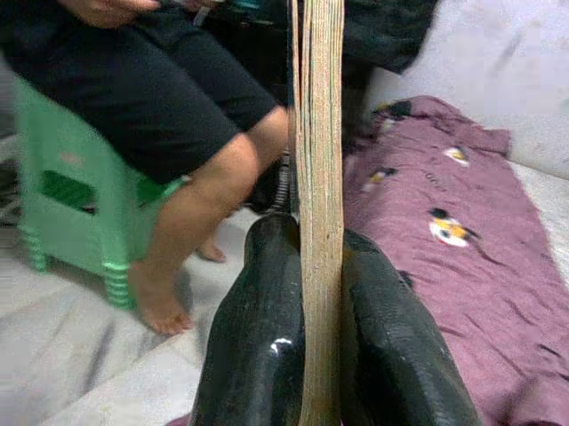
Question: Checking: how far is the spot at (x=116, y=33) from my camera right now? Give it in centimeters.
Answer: 60 centimeters

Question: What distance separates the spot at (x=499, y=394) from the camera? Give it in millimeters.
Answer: 480 millimeters

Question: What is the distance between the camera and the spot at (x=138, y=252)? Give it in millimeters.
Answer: 908 millimeters

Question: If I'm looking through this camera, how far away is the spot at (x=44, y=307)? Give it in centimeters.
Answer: 92 centimeters

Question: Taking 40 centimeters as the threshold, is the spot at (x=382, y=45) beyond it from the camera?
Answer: yes

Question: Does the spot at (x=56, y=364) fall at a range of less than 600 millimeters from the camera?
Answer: no

